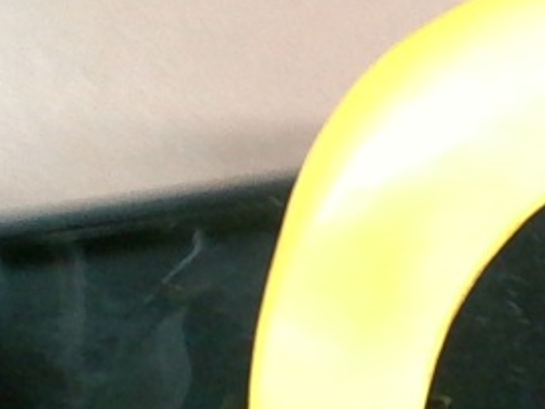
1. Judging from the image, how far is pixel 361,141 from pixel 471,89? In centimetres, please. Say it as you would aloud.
Two centimetres
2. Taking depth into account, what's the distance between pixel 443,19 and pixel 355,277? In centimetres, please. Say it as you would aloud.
Four centimetres
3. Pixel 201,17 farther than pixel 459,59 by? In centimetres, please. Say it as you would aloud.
Twenty centimetres
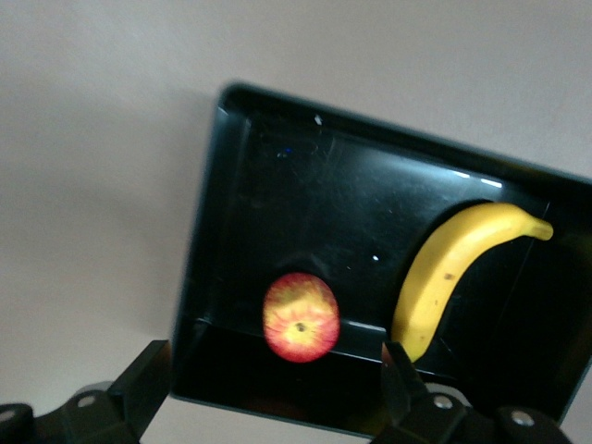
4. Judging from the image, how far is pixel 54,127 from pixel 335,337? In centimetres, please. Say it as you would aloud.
Thirty-two centimetres
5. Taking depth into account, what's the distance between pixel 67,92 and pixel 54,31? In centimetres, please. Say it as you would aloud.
Five centimetres
